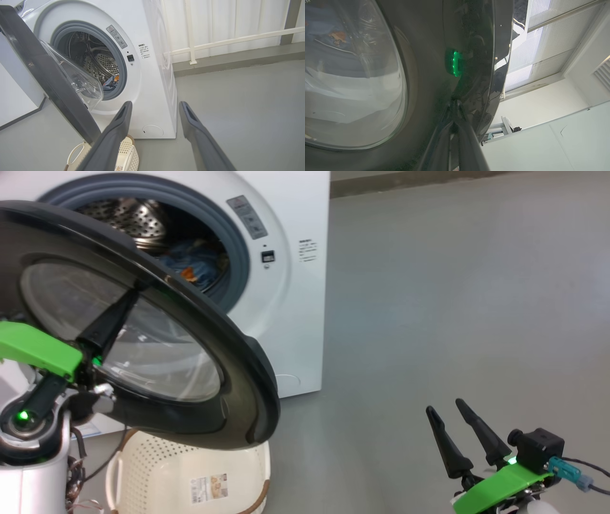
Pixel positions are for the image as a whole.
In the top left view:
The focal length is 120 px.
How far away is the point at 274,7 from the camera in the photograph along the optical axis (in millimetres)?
872

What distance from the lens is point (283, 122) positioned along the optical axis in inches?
19.81

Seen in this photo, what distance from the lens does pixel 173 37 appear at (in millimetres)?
1099

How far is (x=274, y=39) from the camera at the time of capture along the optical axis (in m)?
1.03

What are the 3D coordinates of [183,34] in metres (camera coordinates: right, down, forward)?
(0.284, -0.472, 1.074)

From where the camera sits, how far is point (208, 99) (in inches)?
31.08

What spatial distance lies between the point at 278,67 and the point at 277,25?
37.1 centimetres

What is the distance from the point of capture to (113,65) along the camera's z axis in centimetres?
79.0

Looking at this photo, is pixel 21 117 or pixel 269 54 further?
pixel 21 117

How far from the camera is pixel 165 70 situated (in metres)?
0.51

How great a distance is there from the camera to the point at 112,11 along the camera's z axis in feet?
1.09

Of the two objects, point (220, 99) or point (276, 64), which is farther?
point (276, 64)

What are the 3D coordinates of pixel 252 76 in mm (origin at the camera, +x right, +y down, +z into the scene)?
(780, -68, 894)

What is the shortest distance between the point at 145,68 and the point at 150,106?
0.17m

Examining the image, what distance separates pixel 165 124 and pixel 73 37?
565mm

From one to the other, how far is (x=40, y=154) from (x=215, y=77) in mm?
1430
